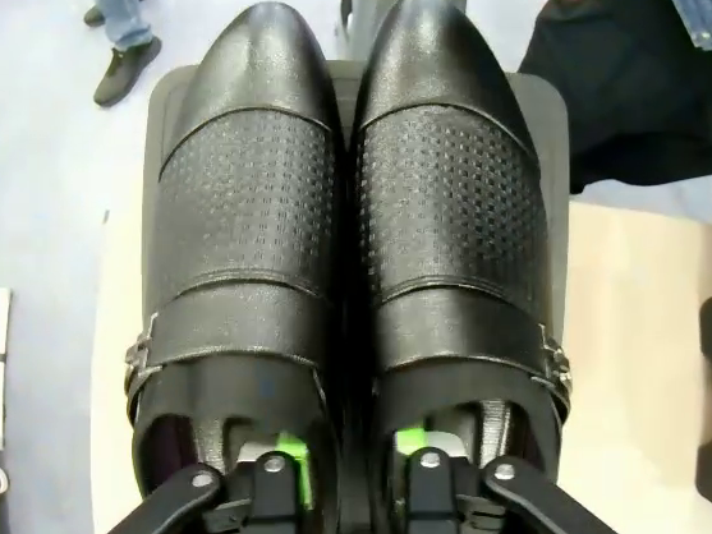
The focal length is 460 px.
Looking at this photo, what's the depth of the point at (79, 305), in m? No need to be exact. Digits only. 1.18
Looking at this photo, what's the depth of the point at (639, 244), in m? No need to be exact. Digits only. 0.33
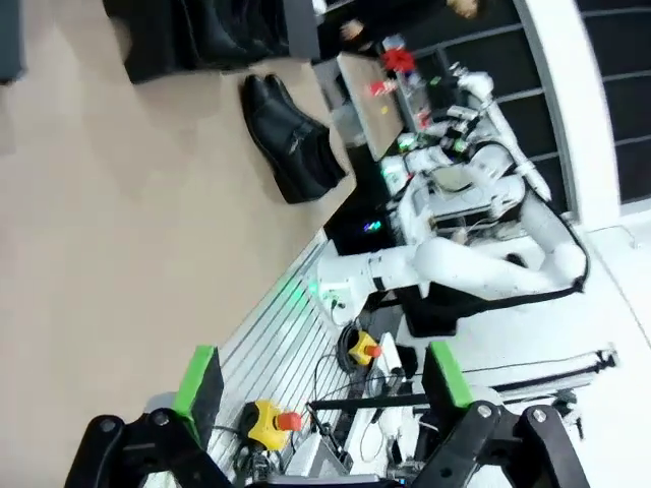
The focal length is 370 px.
Looking at this photo, what's the depth of the point at (434, 277), in m? No need to be exact. Digits only. 0.87
Looking at this photo, what's the depth of the point at (164, 237), in m? No need to be exact. Digits only. 0.42
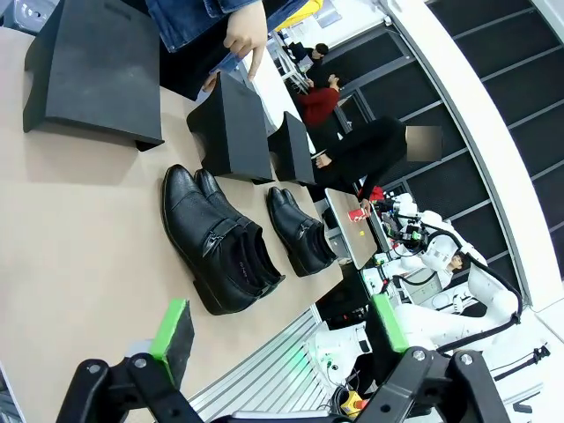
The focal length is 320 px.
Looking at this photo, what's the depth of the point at (389, 67), in m? No need to be exact. Digits only. 4.03
Looking at this photo, what's the depth of the point at (267, 373), in m? No need to be exact. Digits only. 0.79
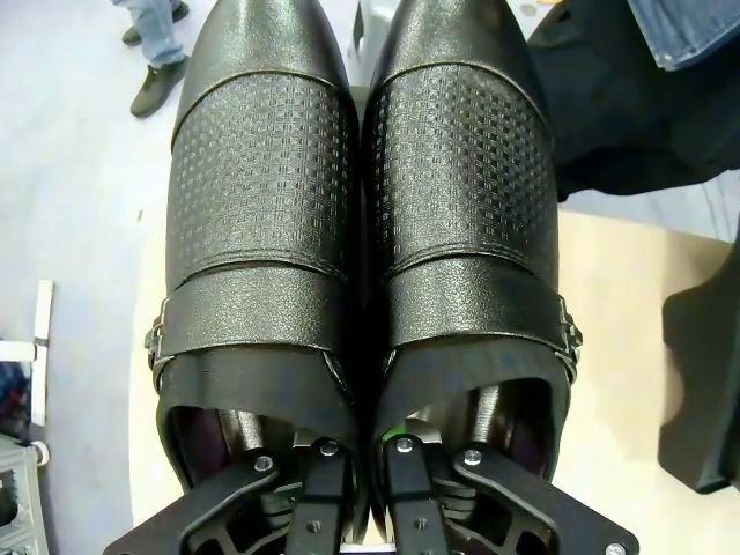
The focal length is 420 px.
Looking at this photo, what's the depth of the point at (446, 143), in m? No need to be exact. Digits only. 0.13
Looking at this photo, what's the depth of the point at (198, 184), in m? No need to be exact. Digits only. 0.13
